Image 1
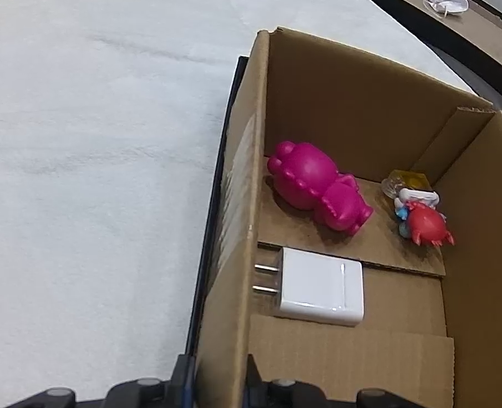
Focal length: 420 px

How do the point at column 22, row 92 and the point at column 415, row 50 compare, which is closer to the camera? the point at column 22, row 92
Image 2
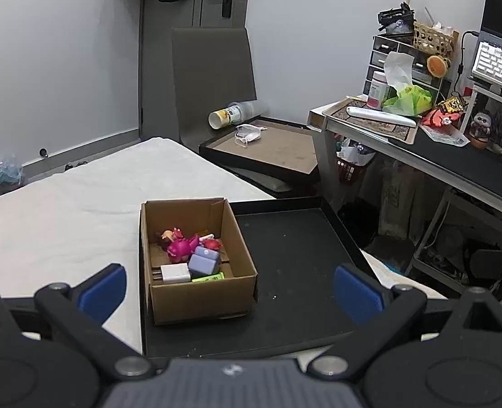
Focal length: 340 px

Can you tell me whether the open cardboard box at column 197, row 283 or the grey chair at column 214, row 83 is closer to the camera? the open cardboard box
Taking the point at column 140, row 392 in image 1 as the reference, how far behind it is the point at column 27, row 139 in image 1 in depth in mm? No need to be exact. 166 mm
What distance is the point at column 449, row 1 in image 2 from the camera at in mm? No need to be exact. 703 mm
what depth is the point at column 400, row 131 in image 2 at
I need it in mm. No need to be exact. 647 mm
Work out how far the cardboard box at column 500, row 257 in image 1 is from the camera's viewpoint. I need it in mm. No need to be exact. 193 mm
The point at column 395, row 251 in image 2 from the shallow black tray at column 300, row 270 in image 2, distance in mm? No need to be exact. 753 mm
